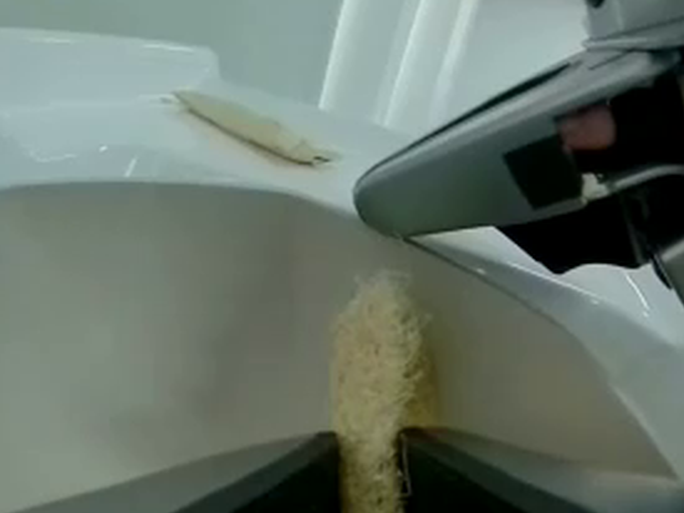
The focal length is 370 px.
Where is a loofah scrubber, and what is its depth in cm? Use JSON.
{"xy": [374, 367], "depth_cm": 10.9}
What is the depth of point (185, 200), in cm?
14.2
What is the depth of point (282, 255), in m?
0.154
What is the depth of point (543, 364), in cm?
11.7
